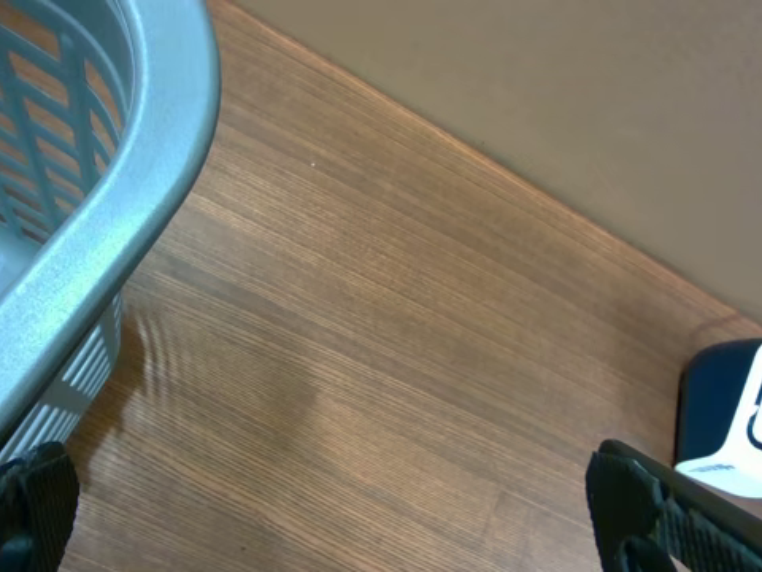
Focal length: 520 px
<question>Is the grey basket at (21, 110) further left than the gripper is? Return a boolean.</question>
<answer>true</answer>
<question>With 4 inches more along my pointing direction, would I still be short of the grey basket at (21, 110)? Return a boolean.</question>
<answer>true</answer>
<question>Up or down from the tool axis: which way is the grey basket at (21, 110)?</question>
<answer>up</answer>
